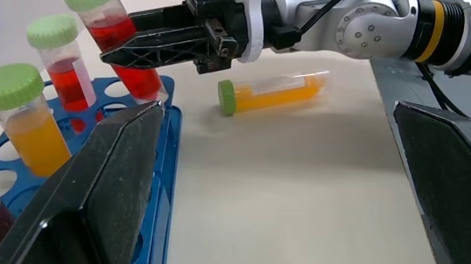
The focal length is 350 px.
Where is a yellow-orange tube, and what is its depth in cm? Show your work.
Pixel: (270, 92)
Endpoints: (219, 98), (321, 90)
Size in pixels = √((321 − 219)² + (98 − 90)²) = 102 px
True size ≈ 10.6 cm
Distance = focal length × true size ÷ size in pixels = 350 × 10.6 ÷ 102 = 36.4 cm
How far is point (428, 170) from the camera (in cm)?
8.3
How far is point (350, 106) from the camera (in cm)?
34.7
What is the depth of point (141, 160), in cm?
8.3
